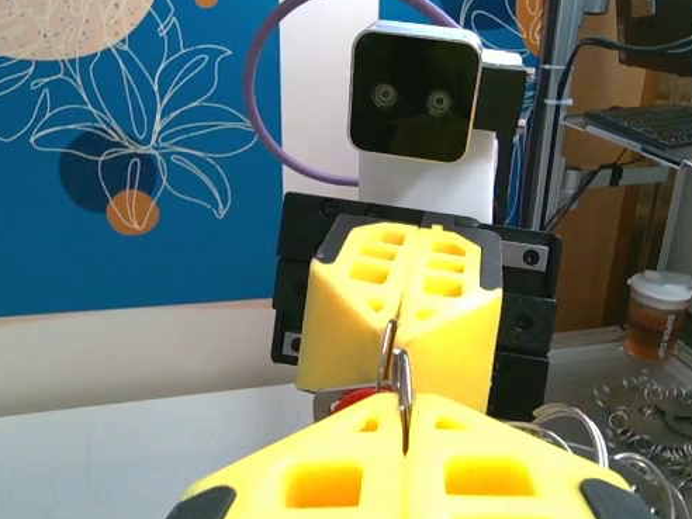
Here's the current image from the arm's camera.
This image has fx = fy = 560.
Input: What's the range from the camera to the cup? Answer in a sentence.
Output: From where the picture was taken, the cup is about 85.3 cm away.
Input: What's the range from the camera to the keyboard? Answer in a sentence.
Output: From where the picture was taken, the keyboard is about 74.5 cm away.
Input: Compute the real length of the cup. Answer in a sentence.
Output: The actual length of the cup is close to 14.6 cm.
